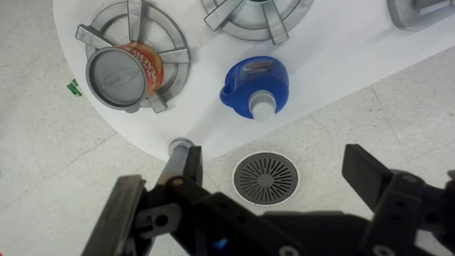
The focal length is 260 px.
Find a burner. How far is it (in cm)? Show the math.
Location: (251, 20)
Opposite edges: (205, 22), (298, 22)
Apparent size = 298 - 205 = 93 px
Real size ~ 10.7 cm
Distance = focal length * real size / apparent size = 260 * 10.7 / 93 = 29.9 cm
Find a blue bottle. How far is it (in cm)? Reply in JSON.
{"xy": [255, 91], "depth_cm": 24.6}
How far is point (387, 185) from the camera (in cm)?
12.0
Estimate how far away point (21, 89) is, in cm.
86.1
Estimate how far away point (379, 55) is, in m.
0.32
